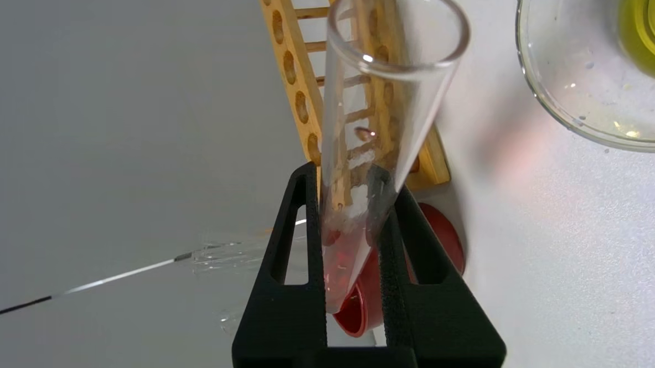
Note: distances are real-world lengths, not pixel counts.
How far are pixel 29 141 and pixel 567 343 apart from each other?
48.9 cm

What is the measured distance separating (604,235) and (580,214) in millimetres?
14

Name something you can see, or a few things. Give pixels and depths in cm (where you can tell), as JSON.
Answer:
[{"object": "tube", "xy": [390, 84]}, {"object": "container", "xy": [568, 96], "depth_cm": 16.5}]

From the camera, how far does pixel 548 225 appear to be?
0.656 feet

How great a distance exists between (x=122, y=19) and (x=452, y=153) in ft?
1.297

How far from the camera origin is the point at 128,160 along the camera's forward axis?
0.385 m

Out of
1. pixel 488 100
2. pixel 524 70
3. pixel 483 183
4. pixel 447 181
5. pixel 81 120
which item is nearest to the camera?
pixel 524 70

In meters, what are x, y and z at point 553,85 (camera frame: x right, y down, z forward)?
(0.105, -0.046, 0.168)

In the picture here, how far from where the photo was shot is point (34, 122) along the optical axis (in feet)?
1.174

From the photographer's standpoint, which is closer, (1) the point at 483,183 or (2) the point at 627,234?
(2) the point at 627,234

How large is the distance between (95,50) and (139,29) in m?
0.054

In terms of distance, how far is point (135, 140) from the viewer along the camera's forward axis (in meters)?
0.390

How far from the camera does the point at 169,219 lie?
1.287 feet

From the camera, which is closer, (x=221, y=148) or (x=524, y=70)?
(x=524, y=70)

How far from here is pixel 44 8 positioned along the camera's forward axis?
37.5 cm

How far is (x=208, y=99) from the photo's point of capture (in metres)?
0.426

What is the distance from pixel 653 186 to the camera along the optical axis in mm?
152

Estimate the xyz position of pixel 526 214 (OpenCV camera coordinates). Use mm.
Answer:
(116, 18, 211)
